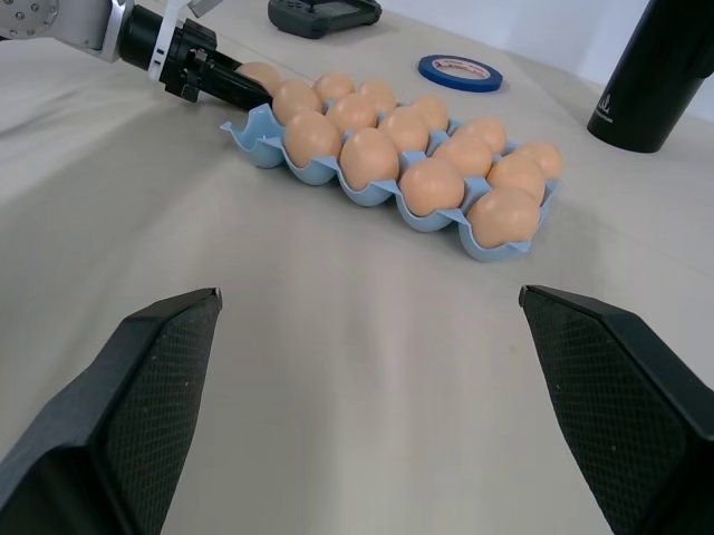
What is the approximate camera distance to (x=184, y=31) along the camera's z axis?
36.8cm

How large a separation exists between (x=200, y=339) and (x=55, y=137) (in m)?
0.339

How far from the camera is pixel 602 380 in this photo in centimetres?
7.2

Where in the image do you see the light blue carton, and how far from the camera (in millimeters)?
[253, 142], 343 millimeters

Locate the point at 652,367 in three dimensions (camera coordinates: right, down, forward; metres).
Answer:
(0.044, 0.015, 0.064)

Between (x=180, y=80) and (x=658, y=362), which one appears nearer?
(x=658, y=362)

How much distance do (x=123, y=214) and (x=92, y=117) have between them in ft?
0.488

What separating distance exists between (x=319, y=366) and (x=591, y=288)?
0.195m

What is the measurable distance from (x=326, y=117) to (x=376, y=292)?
16.4cm

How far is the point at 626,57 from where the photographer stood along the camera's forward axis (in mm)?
463

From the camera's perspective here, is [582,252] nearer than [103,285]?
No

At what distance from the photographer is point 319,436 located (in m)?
0.187

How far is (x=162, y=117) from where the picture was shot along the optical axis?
15.16 inches

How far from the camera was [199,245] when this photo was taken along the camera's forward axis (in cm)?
26.8

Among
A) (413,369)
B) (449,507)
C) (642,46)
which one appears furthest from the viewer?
(642,46)

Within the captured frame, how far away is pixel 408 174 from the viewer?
0.288 meters

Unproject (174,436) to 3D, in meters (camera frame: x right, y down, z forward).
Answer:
(-0.030, 0.030, 0.074)

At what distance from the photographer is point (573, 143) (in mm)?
472
